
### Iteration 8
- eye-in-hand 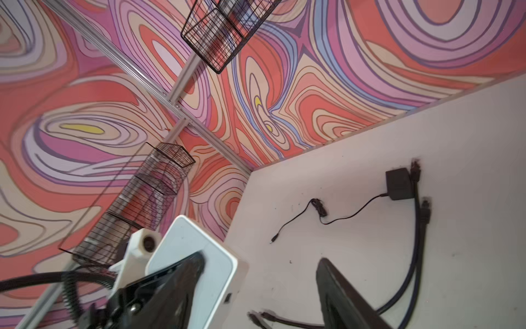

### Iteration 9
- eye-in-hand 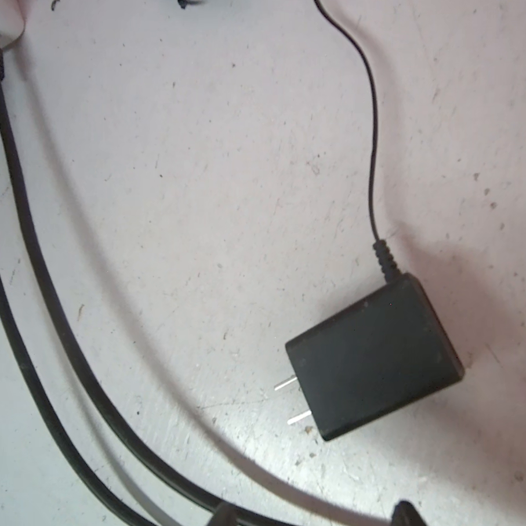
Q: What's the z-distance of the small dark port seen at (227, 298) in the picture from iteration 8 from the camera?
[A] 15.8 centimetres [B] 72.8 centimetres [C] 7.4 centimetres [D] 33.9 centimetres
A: [A] 15.8 centimetres
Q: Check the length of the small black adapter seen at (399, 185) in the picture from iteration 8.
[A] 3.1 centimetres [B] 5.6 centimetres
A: [B] 5.6 centimetres
